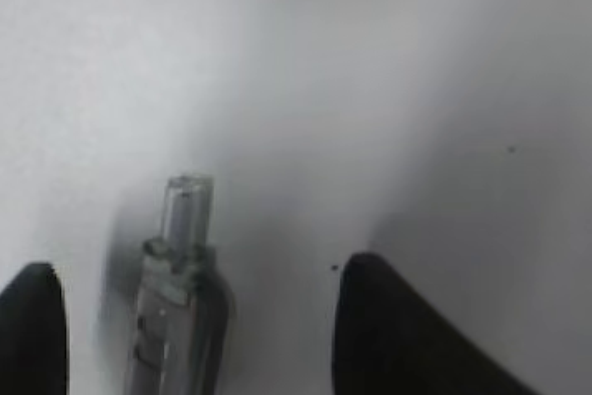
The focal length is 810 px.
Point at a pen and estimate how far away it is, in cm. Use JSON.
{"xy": [168, 369], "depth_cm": 12.6}
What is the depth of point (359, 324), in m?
0.106
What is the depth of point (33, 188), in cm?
13.1
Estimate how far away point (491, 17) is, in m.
0.119
